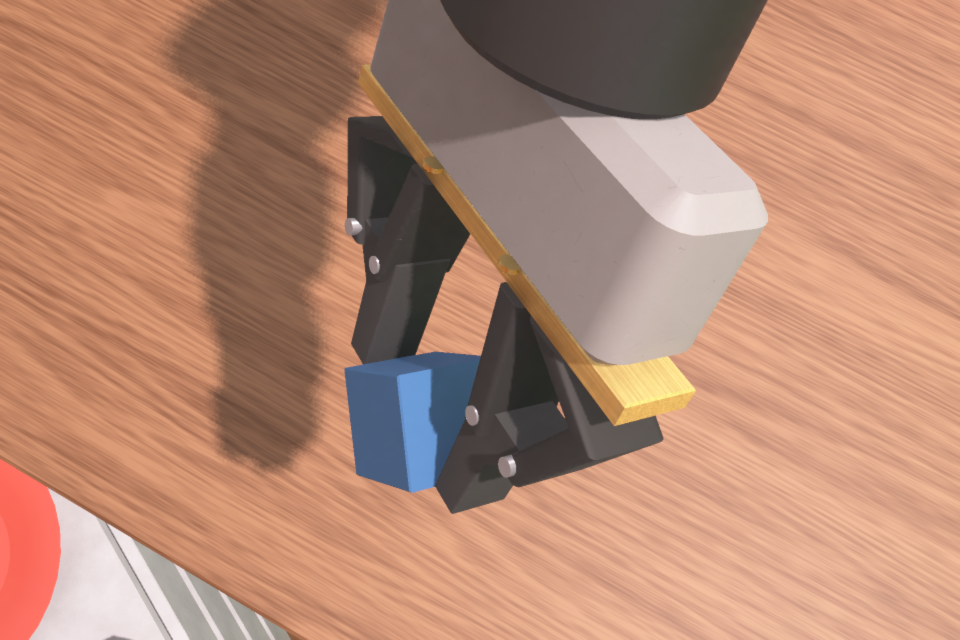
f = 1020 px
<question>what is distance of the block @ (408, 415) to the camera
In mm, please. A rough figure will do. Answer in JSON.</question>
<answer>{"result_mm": 247}</answer>
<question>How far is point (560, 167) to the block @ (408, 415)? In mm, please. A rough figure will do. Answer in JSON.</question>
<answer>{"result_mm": 87}</answer>
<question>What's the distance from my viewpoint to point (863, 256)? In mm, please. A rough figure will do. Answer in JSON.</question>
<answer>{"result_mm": 528}</answer>
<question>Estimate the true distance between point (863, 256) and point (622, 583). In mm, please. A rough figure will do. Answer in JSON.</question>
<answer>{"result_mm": 210}</answer>
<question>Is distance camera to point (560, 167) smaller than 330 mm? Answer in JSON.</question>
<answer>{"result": true}</answer>
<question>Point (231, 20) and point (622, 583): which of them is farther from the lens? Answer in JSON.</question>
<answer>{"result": "point (231, 20)"}</answer>
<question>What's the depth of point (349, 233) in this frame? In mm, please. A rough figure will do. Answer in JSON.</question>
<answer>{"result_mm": 262}</answer>
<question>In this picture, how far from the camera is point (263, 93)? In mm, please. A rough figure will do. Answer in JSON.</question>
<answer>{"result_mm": 551}</answer>
